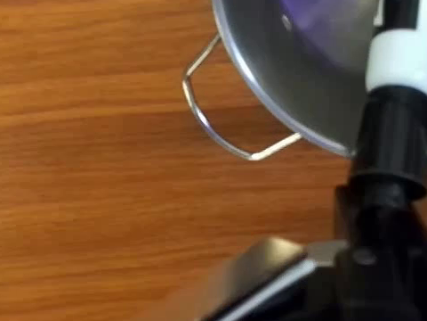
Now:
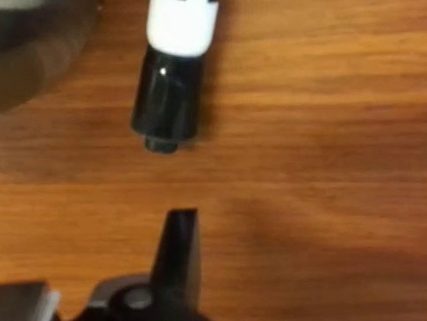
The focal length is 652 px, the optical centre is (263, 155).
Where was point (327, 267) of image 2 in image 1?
out of view
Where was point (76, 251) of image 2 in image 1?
out of view
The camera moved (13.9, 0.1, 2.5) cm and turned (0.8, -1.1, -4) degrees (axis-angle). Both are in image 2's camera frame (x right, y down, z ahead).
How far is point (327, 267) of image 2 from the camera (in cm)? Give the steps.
Same point in image 1: out of view, so can't triangulate
Estimated depth ~ 19.5 cm
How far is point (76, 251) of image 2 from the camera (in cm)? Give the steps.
Same point in image 1: out of view, so can't triangulate
Estimated depth ~ 21.4 cm
